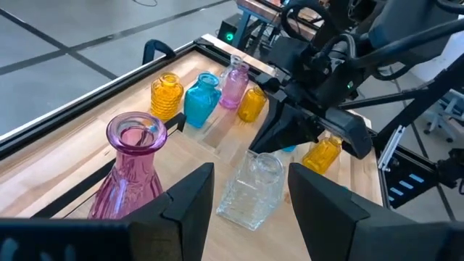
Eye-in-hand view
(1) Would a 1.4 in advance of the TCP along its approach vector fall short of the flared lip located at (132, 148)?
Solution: no
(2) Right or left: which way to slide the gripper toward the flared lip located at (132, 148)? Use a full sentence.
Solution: With the gripper as reference, the flared lip located at (132, 148) sits to the left.
